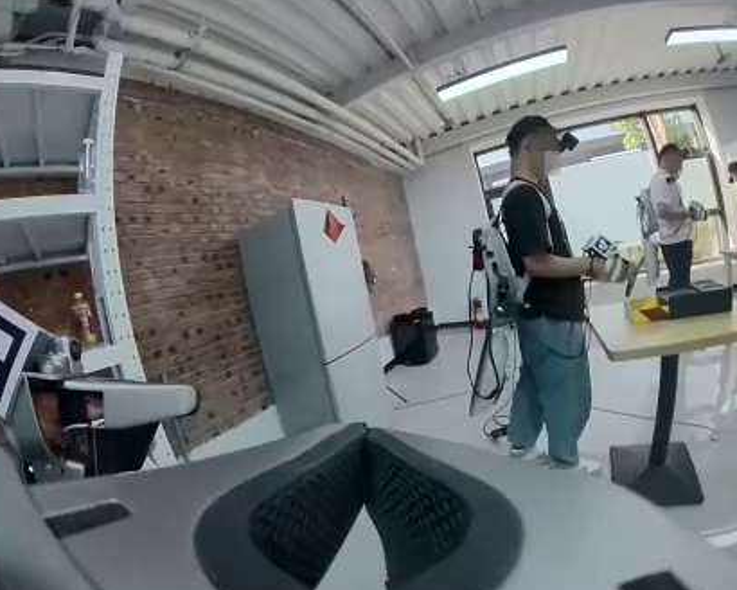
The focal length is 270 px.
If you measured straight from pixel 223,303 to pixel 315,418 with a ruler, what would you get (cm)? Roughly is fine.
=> About 86 cm
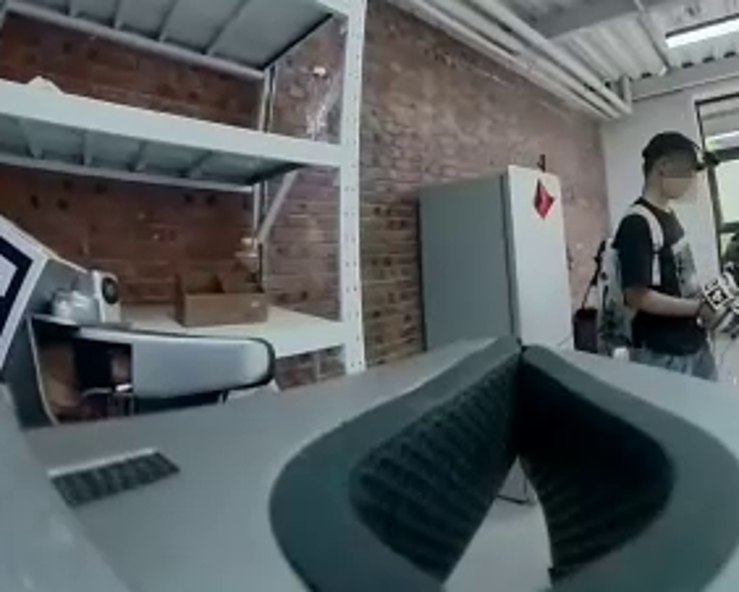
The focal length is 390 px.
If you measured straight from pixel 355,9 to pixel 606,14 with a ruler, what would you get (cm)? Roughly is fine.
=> About 209 cm
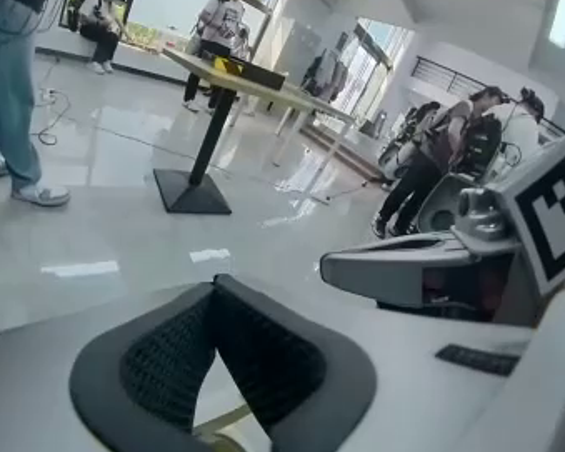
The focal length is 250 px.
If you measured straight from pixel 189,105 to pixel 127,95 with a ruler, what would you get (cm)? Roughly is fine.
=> About 79 cm
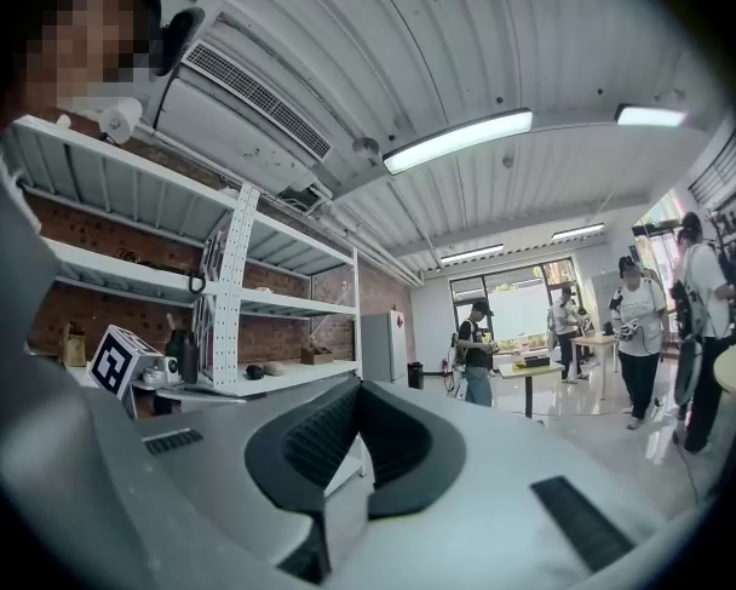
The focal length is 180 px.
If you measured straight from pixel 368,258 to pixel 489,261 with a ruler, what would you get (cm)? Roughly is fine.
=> About 333 cm
